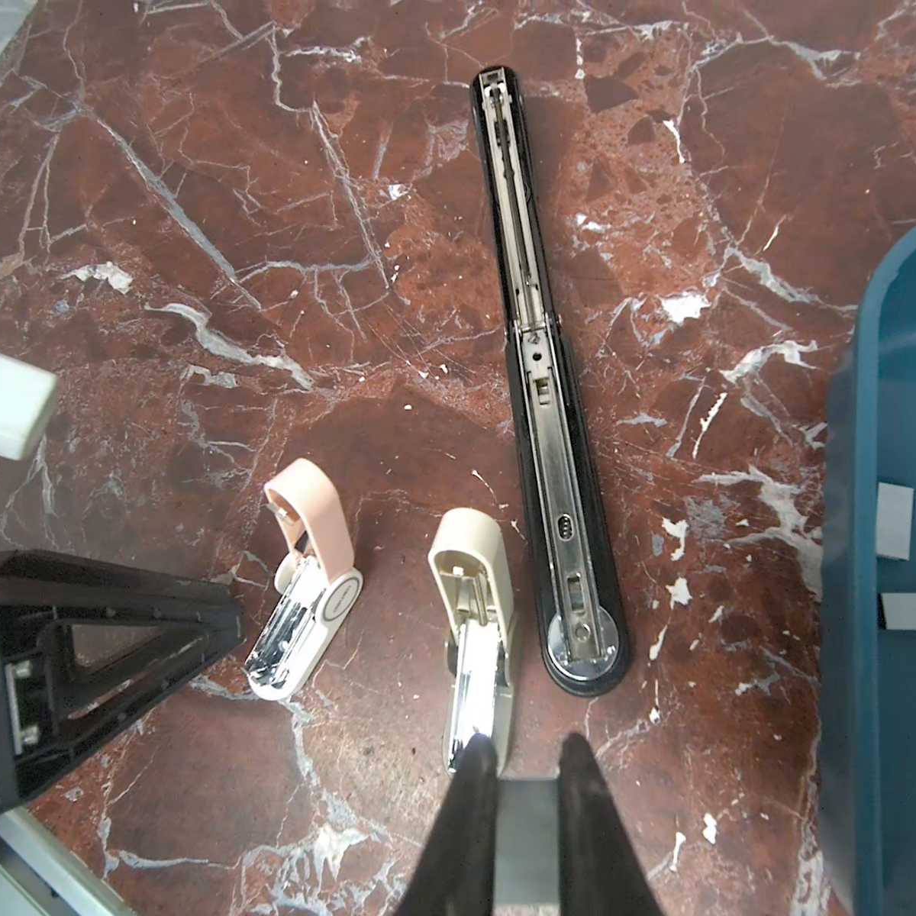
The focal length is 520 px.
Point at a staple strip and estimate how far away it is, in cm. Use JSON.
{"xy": [525, 840], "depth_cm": 8.0}
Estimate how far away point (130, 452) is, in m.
0.28
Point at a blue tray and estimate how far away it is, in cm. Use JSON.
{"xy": [853, 491], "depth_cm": 15.4}
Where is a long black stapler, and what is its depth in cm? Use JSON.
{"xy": [548, 443], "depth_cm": 21.1}
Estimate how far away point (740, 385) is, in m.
0.23
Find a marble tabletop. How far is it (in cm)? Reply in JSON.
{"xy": [164, 262], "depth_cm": 31.3}
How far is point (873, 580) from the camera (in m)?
0.15
